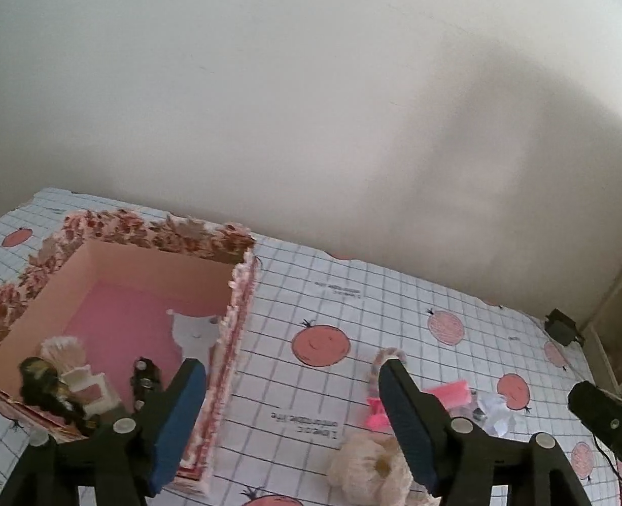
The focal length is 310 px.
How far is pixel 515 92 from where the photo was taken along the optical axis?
1.210 feet

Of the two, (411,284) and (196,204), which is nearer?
(411,284)

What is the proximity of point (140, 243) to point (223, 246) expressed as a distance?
0.106 m

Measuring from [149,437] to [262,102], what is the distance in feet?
1.649

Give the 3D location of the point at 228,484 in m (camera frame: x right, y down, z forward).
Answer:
(-0.068, 0.195, 0.204)

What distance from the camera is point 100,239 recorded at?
1.040 feet

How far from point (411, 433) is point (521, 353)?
1.539 ft

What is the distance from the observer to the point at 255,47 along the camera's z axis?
16.46 inches

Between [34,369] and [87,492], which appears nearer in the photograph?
[34,369]

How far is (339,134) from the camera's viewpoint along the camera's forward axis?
0.474m

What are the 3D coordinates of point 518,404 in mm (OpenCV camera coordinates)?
(295, 198, 323)

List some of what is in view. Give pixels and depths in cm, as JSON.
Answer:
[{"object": "floral box", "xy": [236, 341], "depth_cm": 24.6}]

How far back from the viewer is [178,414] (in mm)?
75

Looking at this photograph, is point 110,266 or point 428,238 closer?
point 110,266

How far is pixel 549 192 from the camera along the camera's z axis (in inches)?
16.98

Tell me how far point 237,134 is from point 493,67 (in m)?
0.442

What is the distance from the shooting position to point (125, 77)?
0.465 meters

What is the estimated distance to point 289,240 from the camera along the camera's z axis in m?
0.589
